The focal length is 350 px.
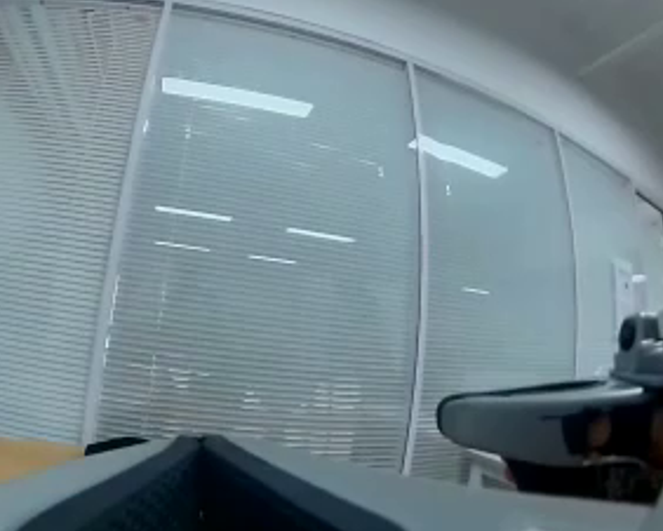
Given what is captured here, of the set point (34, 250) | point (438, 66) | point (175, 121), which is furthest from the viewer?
point (438, 66)

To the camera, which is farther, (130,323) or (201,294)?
(201,294)

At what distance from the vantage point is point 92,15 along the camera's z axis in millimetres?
979

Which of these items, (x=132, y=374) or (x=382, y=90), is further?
(x=382, y=90)

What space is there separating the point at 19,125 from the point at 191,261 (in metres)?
0.76

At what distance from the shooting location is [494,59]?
2.03m

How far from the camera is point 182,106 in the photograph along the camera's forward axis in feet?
3.56

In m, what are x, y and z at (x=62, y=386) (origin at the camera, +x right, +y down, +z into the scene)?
(-0.738, 0.364, 0.774)

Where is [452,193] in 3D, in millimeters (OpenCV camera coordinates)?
(530, -303, 1591)

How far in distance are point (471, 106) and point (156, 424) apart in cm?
198.3

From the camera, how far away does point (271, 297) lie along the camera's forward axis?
1.13m

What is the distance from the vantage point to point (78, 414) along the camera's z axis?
2.567 feet

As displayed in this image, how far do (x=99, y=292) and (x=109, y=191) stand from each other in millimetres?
326

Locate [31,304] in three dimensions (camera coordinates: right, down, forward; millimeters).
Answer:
(-843, 120, 764)

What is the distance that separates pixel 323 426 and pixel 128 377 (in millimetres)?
652

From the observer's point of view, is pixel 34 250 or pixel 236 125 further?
pixel 236 125

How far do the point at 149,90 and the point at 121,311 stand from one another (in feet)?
2.55

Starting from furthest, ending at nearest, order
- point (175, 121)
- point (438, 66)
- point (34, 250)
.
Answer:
point (438, 66), point (175, 121), point (34, 250)

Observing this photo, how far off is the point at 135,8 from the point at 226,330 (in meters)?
1.31

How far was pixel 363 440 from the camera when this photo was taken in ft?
3.96

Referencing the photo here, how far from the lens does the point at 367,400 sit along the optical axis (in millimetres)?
1237

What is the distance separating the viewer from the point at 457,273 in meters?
1.52

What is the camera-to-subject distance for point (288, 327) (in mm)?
1137
